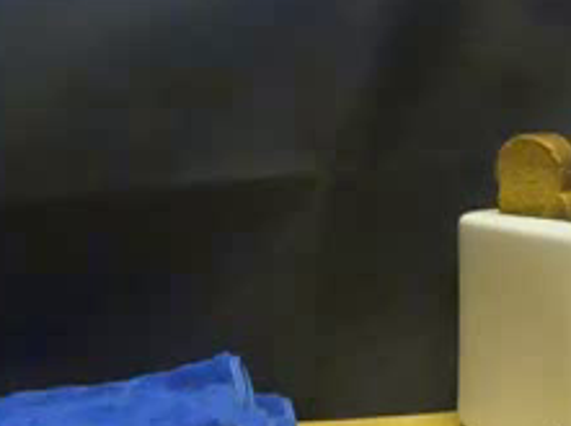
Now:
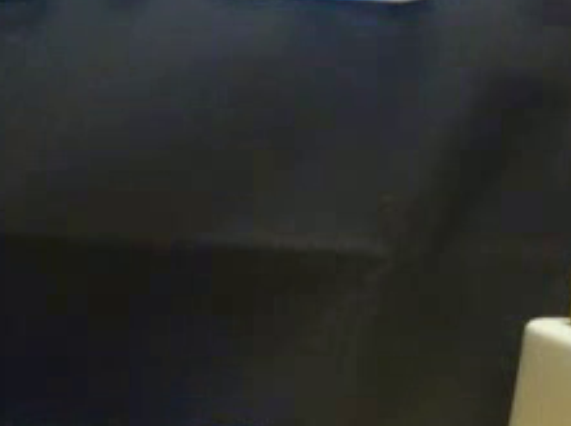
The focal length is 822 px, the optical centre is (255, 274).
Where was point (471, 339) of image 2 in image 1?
[414, 242]
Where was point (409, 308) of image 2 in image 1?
[354, 224]
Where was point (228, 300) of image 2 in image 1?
[189, 237]
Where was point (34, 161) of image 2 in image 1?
out of view
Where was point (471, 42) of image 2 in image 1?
out of view
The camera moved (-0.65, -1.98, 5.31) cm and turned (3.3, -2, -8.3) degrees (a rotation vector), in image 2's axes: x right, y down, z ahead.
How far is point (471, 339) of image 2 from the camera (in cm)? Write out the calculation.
In image 1: (414, 242)
Lens distortion: too large to triangulate
Depth ≈ 51.4 cm
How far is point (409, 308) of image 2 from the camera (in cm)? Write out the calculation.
In image 1: (354, 224)
Lens distortion: too large to triangulate
Depth ≈ 51.1 cm
